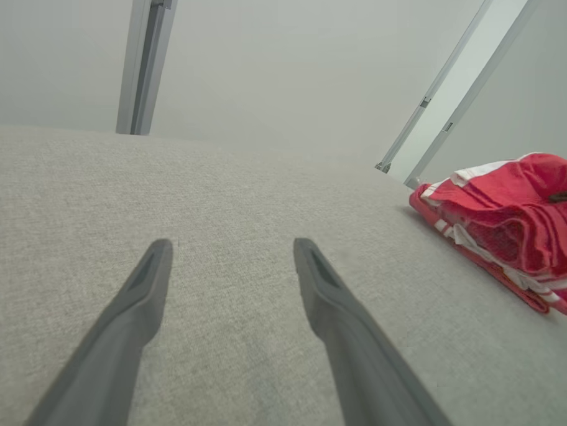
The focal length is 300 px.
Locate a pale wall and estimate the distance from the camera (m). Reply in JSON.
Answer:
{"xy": [275, 63], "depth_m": 0.685}

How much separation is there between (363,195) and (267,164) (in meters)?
0.122

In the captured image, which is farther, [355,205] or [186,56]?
[186,56]

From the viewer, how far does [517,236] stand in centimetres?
29.9

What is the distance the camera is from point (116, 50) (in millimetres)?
463

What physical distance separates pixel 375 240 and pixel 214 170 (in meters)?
0.155

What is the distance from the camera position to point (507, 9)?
99.7 centimetres

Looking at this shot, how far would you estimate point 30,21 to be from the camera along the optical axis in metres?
0.367

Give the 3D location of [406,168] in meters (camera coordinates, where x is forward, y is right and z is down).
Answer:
(1.231, 0.454, -0.166)

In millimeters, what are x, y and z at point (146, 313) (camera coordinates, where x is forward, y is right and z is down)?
(71, -34, 25)

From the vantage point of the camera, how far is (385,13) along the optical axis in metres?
0.801

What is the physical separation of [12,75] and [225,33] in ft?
1.191

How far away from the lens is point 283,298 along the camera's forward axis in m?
0.166

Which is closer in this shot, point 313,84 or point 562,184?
point 562,184

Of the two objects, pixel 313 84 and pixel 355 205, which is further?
pixel 313 84

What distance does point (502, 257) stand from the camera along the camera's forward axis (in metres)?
0.317

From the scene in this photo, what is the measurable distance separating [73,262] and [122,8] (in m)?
0.482

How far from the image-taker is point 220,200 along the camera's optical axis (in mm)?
227
